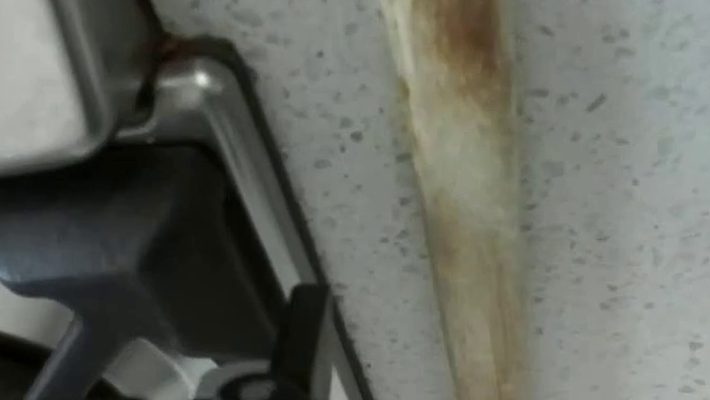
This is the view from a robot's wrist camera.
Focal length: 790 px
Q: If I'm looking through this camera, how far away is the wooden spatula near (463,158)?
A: around 16.5 cm
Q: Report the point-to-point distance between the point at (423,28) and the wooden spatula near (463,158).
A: around 3.3 cm
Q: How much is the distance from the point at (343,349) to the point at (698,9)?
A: around 13.3 cm
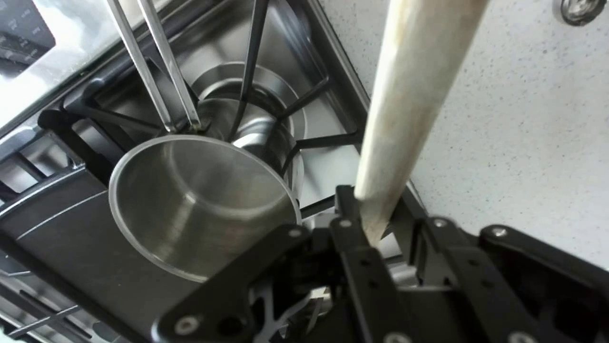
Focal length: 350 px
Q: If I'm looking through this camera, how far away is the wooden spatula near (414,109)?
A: around 11.2 cm
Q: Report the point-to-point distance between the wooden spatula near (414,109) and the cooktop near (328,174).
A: around 33.1 cm
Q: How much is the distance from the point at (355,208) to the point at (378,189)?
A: around 1.3 cm
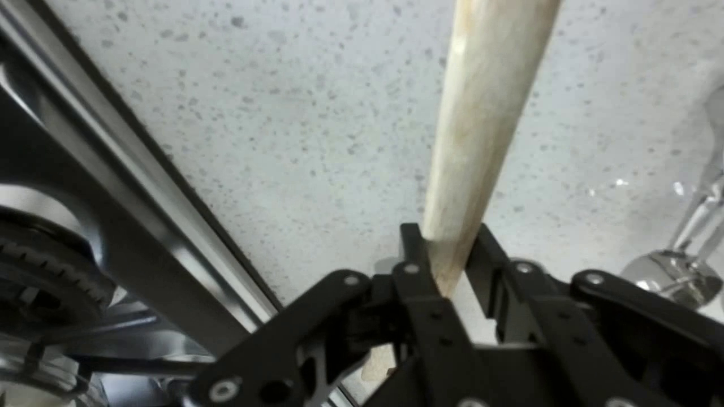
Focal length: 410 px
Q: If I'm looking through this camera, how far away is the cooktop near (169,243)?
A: around 17.5 cm
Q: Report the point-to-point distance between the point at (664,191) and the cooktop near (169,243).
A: around 21.3 cm
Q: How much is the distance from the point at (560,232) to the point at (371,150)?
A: around 10.7 cm
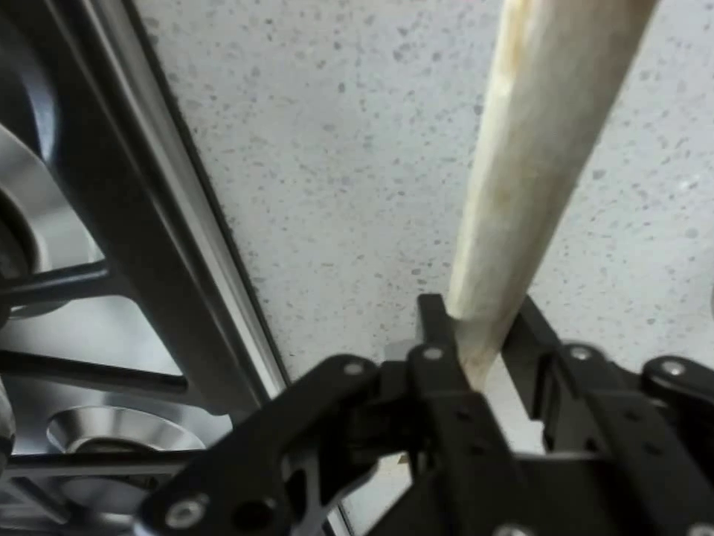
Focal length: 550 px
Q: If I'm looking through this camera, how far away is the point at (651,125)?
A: around 17.5 cm
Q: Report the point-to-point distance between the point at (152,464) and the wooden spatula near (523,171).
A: around 24.6 cm
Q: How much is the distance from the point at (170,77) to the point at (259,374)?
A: around 14.6 cm
